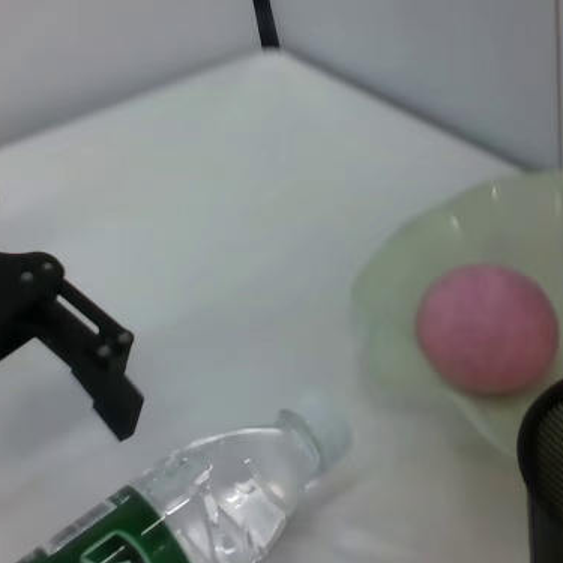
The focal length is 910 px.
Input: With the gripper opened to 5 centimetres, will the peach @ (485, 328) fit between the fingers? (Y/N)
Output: N
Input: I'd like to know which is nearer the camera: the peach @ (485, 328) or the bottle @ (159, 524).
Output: Going with the bottle.
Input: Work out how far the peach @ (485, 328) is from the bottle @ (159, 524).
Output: Approximately 173 millimetres.
